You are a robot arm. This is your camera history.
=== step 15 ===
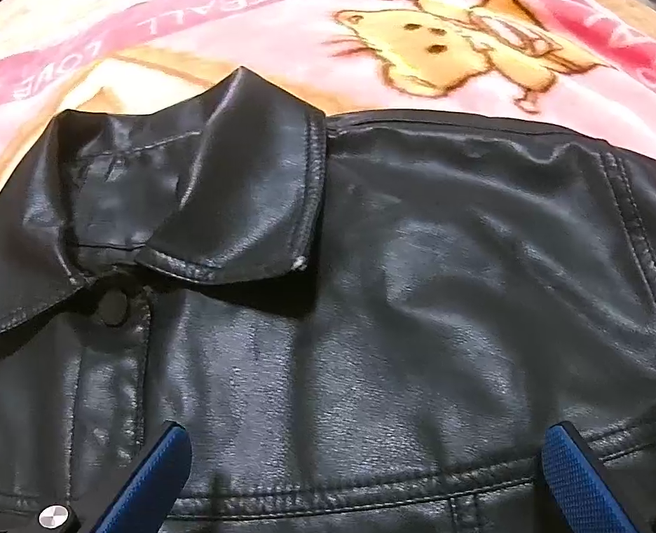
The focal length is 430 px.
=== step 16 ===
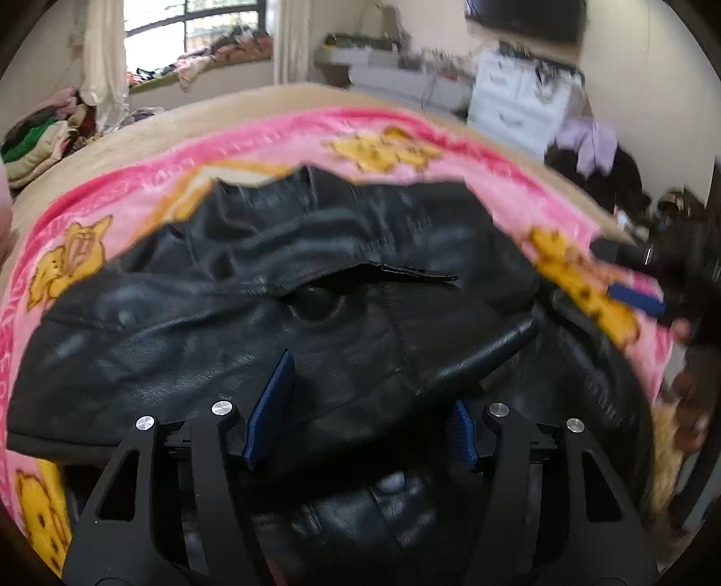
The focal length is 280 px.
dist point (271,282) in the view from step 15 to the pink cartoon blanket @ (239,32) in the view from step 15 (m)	0.28
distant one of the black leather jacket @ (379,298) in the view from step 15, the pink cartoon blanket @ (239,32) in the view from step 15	pink cartoon blanket
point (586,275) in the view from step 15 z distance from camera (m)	0.14
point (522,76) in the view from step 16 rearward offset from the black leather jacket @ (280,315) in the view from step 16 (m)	0.73
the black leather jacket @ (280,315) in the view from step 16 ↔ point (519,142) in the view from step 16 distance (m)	1.46
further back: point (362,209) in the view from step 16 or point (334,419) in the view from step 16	point (362,209) in the view from step 16
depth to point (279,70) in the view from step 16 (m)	1.89
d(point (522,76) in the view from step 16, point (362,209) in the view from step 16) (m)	1.41
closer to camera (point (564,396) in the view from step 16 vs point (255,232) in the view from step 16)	point (564,396) in the view from step 16
